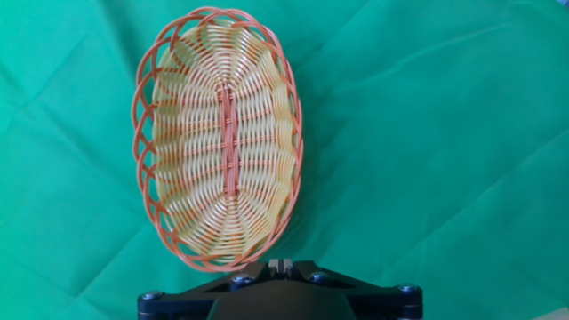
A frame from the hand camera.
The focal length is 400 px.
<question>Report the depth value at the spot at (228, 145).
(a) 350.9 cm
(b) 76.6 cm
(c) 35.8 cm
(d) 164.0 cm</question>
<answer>(c)</answer>
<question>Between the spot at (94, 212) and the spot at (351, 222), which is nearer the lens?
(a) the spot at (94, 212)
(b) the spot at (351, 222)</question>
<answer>(b)</answer>
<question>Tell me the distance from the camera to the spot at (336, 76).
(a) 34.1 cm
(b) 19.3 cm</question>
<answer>(a)</answer>
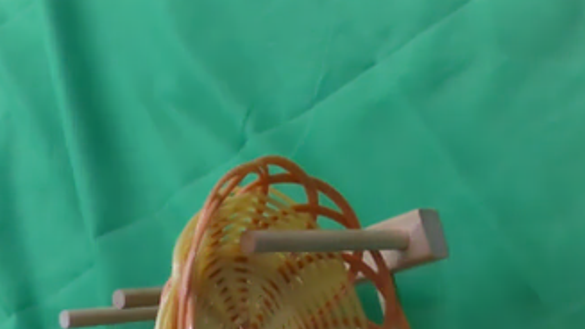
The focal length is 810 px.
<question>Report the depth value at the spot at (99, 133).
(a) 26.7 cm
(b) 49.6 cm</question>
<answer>(b)</answer>
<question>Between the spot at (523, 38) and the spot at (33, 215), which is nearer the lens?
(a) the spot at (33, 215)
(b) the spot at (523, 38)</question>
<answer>(b)</answer>
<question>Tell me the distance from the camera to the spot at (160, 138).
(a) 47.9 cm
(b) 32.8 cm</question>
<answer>(a)</answer>
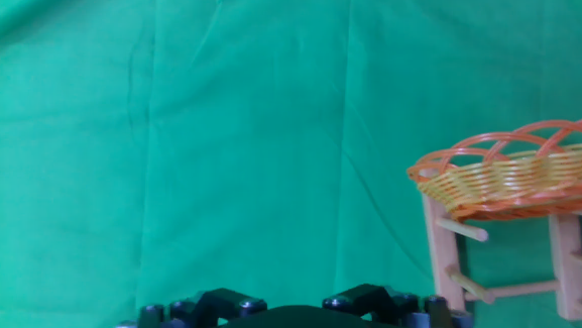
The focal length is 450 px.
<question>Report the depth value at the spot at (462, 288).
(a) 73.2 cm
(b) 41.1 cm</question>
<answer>(b)</answer>
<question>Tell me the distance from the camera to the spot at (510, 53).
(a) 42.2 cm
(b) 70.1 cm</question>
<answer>(a)</answer>
